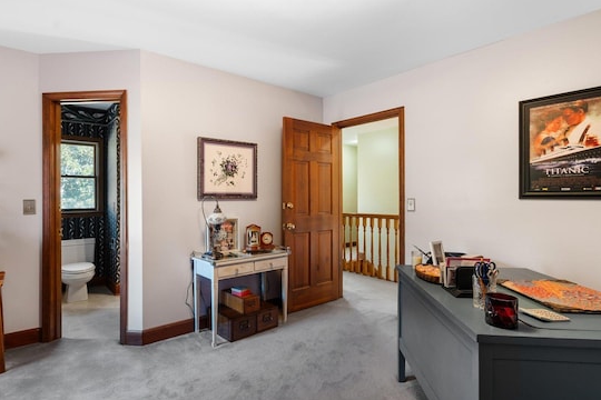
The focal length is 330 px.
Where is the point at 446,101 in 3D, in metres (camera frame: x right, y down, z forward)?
(1.33, -0.90, 3.09)

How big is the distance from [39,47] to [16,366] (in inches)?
98.7

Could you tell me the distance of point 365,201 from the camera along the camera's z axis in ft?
21.8

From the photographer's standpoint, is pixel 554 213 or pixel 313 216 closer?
pixel 554 213

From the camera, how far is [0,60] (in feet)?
8.38

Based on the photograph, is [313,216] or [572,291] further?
[313,216]

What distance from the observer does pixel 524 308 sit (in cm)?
150

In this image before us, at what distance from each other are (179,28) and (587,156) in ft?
9.84

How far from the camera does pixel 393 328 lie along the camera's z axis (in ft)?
10.4

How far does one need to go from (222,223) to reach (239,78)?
1551 mm

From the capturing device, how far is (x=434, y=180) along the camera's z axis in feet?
10.4

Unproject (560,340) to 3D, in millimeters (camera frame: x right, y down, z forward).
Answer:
(908, 496, 1189)

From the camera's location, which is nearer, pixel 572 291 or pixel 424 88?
pixel 572 291

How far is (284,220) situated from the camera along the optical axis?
3.59m

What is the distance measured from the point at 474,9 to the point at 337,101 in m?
1.93

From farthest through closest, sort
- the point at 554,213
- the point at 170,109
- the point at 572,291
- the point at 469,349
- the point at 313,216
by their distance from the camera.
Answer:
the point at 313,216, the point at 170,109, the point at 554,213, the point at 572,291, the point at 469,349

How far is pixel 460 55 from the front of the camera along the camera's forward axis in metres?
2.99

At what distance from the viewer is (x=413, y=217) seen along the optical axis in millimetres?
3342

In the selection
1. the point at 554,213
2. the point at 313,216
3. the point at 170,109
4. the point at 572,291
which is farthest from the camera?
the point at 313,216

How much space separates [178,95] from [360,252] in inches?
151

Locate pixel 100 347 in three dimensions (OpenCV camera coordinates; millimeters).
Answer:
(-1679, 1237, 2617)

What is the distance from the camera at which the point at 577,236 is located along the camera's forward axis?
237cm

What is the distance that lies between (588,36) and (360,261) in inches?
154
